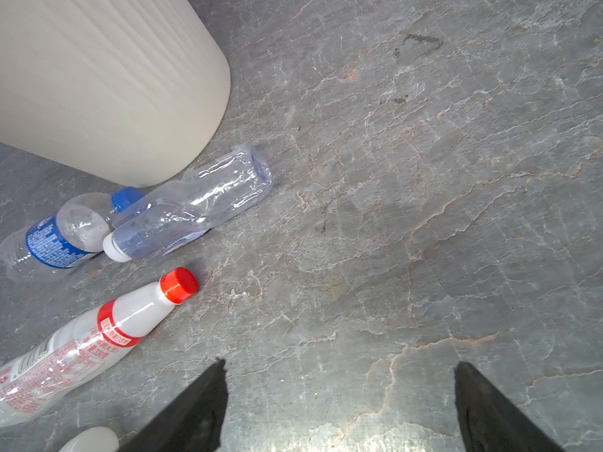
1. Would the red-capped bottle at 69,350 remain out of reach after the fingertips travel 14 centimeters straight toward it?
Yes
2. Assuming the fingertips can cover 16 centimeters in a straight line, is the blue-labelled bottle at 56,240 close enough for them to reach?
No
